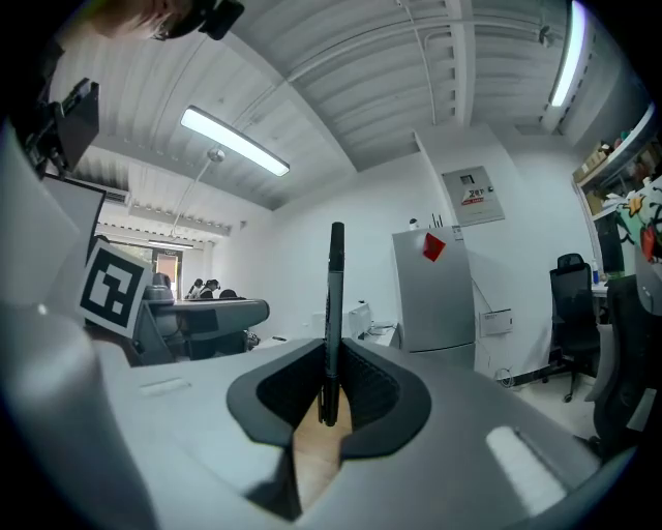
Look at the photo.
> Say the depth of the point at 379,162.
The distance between the camera and the point at 379,162 comes out to 1.79m.
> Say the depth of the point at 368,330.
The distance between the camera and the point at 368,330 comes out to 1.22m.
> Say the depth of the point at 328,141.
The distance between the camera and the point at 328,141 comes out to 1.41m.
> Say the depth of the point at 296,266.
The distance between the camera and the point at 296,266 comes out to 2.28m.
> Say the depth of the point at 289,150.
The distance between the camera and the point at 289,150 comes out to 1.67m.
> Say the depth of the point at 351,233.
The distance between the camera and the point at 351,233 comes out to 1.88m.
